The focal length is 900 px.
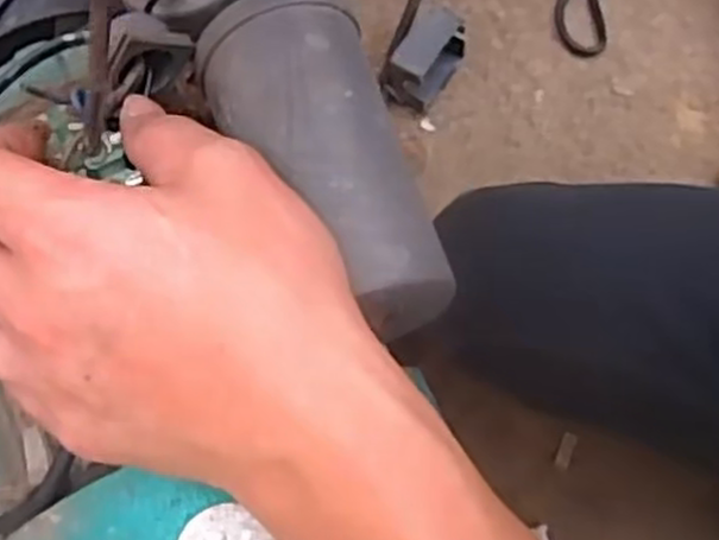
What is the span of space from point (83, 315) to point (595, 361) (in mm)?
411

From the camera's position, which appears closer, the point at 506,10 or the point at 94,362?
the point at 94,362

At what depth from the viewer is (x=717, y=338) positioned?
55.1 cm

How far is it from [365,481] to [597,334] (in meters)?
0.38

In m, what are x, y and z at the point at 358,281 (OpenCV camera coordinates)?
(-0.001, 0.003, 0.254)

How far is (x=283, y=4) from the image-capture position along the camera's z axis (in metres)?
0.29

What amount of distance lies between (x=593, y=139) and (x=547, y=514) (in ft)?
1.16

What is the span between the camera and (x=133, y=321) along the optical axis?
0.22m

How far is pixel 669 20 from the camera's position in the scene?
92.7 cm

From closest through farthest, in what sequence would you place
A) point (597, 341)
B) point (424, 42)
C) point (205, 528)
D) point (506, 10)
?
point (205, 528)
point (597, 341)
point (424, 42)
point (506, 10)

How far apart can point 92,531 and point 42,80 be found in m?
0.16

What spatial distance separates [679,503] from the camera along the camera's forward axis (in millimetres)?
818

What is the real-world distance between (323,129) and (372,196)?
26mm

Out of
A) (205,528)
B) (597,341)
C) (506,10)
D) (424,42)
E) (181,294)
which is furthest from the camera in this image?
(506,10)

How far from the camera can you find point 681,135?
0.91 meters

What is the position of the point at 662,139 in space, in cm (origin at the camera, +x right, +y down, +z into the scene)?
(28.3, -12.3, 90.1)

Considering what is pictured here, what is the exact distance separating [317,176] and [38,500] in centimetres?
13.6

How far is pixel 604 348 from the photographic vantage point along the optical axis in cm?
57.0

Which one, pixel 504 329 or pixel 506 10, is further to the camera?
pixel 506 10

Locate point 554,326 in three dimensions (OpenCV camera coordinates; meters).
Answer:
(0.120, 0.036, 0.582)

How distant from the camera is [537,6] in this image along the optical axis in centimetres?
92.6

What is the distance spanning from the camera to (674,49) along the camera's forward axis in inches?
36.29

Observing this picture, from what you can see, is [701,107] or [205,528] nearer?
[205,528]
